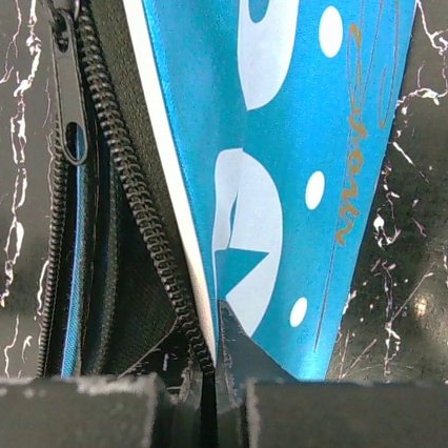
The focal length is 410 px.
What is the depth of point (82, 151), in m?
0.102
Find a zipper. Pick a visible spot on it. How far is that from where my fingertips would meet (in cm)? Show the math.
Where the fingertips would meet: pixel (210, 310), depth ≈ 14.9 cm
Zipper: pixel (93, 63), depth ≈ 9.4 cm
Ahead = object depth − fingertip depth = 9.4 − 14.9 = -5.5 cm
Right of the fingertips ≈ -2.6 cm
Down from the fingertips ≈ -6.4 cm
Straight-line distance = √(ahead² + right² + down²) = √((-5.5)² + (-2.6)² + (-6.4)²) = 8.8 cm
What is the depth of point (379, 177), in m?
0.256
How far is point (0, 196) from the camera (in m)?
0.398
